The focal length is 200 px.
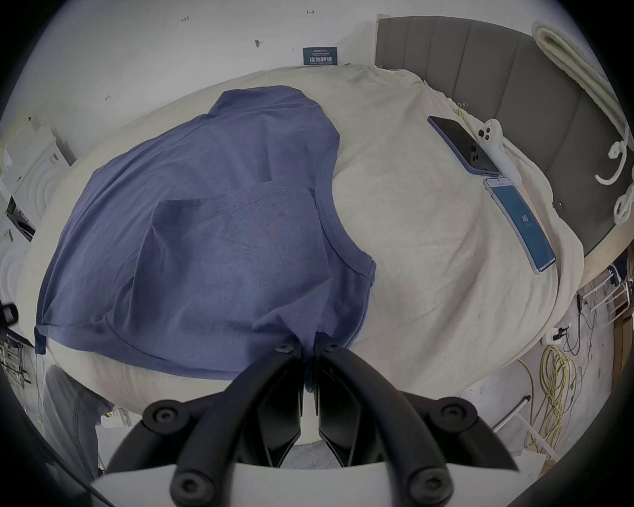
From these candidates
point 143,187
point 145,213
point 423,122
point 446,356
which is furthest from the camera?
point 423,122

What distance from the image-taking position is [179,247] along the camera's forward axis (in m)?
0.166

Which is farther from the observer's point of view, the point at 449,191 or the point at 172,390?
the point at 449,191

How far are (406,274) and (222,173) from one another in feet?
0.763

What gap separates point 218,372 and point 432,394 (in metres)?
0.170

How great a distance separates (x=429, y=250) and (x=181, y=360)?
24.2 centimetres

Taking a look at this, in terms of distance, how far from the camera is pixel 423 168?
0.216 m

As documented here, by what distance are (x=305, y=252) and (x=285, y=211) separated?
45 millimetres

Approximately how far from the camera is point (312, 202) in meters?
0.176

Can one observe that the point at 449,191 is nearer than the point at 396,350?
No

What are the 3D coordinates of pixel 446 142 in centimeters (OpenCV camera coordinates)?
(22.1, -18.7, 25.1)

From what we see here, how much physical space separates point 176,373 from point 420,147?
1.318 feet

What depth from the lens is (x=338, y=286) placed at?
0.487 ft

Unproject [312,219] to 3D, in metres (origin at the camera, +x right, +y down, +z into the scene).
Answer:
(-0.004, -0.029, 0.167)

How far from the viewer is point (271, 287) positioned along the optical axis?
146 millimetres

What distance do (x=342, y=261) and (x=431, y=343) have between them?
97 mm

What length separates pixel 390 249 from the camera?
0.162 metres

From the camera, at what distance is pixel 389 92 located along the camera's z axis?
0.350m

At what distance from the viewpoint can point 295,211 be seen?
0.561ft

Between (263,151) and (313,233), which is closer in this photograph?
(313,233)

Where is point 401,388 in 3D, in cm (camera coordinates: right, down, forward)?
(6.1, 9.6, 11.1)

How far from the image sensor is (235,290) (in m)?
0.150

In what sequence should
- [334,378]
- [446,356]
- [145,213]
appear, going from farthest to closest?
1. [145,213]
2. [446,356]
3. [334,378]
